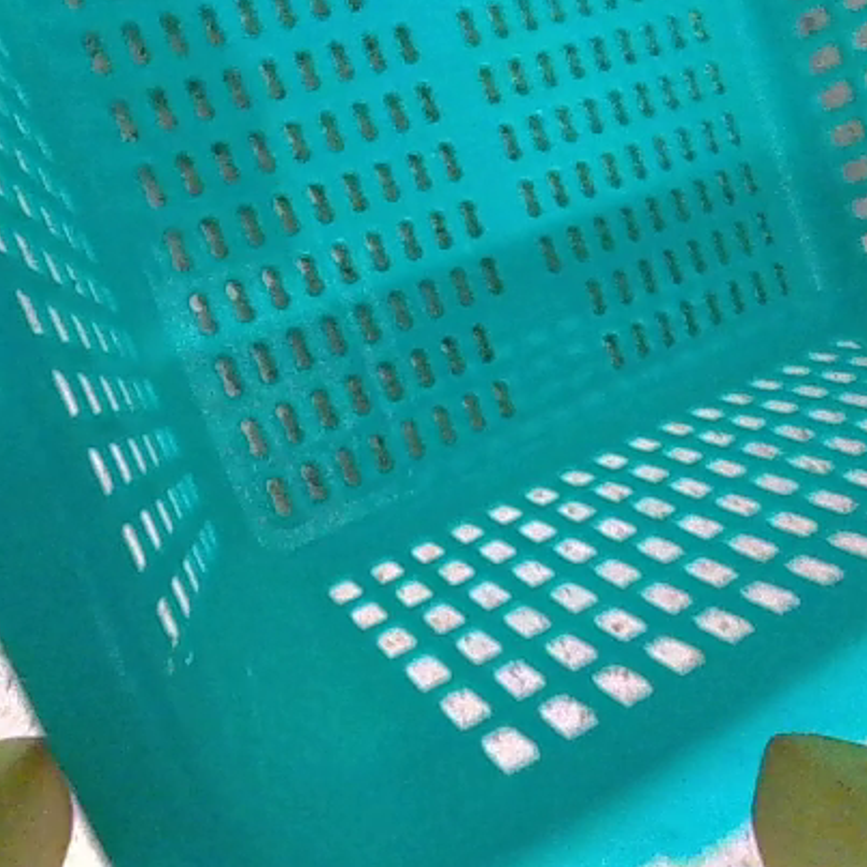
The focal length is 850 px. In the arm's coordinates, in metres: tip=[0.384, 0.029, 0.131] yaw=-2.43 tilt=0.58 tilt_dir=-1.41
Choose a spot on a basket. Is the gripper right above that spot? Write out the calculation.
Basket: pixel (474, 386)
Spot straight below the gripper: (254, 626)
Offset right in the image ≈ 0.057 m
Offset up in the image ≈ 0.059 m
Image right, in the arm's axes = (cos(yaw), sin(yaw)) = (cos(-2.43), sin(-2.43)) = (-0.757, -0.653)
Image up, in the arm's axes = (-sin(yaw), cos(yaw)) = (0.653, -0.757)
Move = offset right · image right + offset up · image up = 0.057 · (-0.757, -0.653) + 0.059 · (0.653, -0.757) = (-0.005, -0.082) m
Goal = tip + move = (0.384, 0.029) + (-0.005, -0.082) = (0.379, -0.053) m
Length of the move = √((-0.005)² + (-0.082)²) = 0.082 m
Lined up (within 0.02 m)? 0.082 ≥ 0.02, so no
